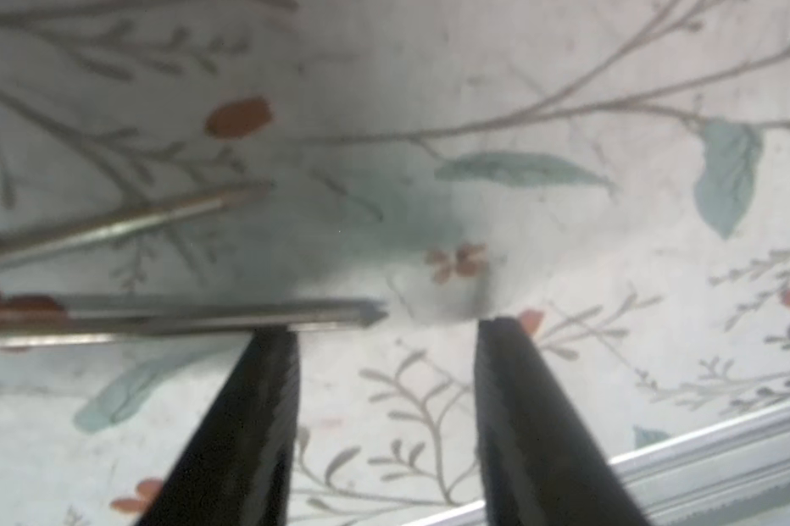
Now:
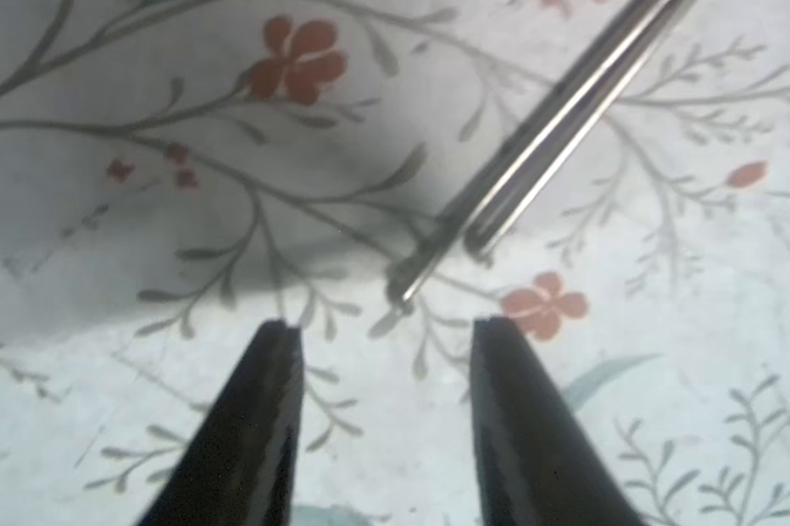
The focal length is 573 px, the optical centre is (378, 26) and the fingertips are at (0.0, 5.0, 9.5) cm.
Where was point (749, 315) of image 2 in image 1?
[345, 296]
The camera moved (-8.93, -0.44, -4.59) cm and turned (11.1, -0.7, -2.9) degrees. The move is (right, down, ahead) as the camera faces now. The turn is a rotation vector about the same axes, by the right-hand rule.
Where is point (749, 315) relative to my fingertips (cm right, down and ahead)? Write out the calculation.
Same point in image 1: (345, 296)
Lens distortion: small
Without the rotation = (345, 296) rotated by (-11.1, 0.7, 2.9) degrees = (330, 445)
Parallax in x = 330 − 749 = -419 px
Pixels from centre = 330 − 378 = -48 px
Depth = (focal length × move right − pixels from centre × move ahead) ÷ parallax = (573 × (-8.93) − (-48) × (-4.59)) ÷ (-419) = (-5116.89 − 220.32) ÷ (-419) = -5337.21 ÷ (-419) = 12.7 cm
Right of the camera ≈ 8.2 cm
Down from the camera ≈ 6.0 cm
Offset = (right, down, depth) − fingertips = (8.2, 6.0, 12.7) − (0.0, 5.0, 9.5) = (8.2, 1.0, 3.2) cm
Is that point where the fingertips would close? no
